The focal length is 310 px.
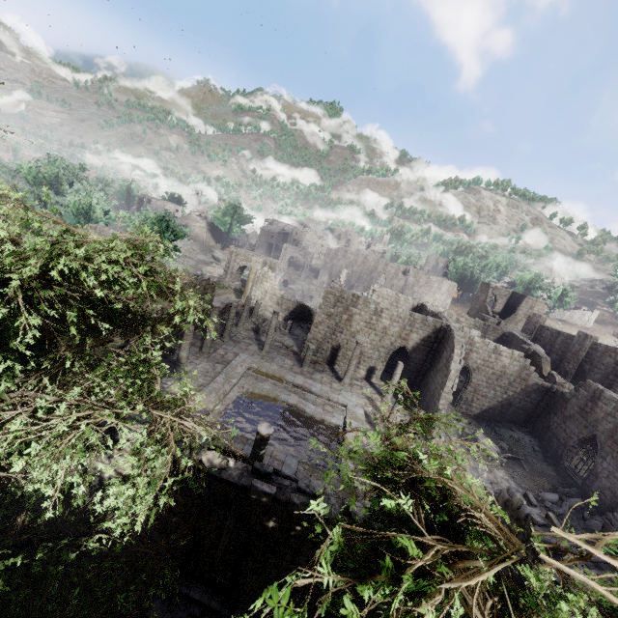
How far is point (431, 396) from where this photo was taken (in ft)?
75.3

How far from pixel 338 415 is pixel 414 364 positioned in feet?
30.5

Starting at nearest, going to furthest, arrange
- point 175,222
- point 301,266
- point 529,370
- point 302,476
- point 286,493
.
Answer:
point 286,493 → point 302,476 → point 529,370 → point 175,222 → point 301,266

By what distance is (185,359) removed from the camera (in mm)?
18672

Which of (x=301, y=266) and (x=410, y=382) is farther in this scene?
(x=301, y=266)

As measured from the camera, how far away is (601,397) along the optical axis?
20422mm

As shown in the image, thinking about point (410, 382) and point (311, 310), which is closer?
point (410, 382)

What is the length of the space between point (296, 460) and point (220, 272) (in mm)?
50098

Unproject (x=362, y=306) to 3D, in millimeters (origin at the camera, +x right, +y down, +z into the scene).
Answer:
(4528, -204, 26109)

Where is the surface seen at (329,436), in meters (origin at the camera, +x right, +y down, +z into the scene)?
(1.23, 7.60, 18.34)

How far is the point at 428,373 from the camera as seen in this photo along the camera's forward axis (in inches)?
993

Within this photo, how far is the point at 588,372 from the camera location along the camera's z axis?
2958 cm

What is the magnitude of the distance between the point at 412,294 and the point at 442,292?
255 inches

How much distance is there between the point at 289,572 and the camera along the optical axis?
8.09 metres

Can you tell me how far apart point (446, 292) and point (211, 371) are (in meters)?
62.4

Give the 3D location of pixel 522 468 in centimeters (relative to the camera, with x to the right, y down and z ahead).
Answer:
(1450, 1084, 2095)

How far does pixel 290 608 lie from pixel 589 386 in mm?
28589

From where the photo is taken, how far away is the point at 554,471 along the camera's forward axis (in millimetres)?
21516

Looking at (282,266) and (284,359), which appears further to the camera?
(282,266)

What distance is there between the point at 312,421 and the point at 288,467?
524 cm

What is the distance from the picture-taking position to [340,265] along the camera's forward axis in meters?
75.1

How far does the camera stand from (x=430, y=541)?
1.58 meters

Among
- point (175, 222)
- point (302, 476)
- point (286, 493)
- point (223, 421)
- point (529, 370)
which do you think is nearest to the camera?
point (286, 493)
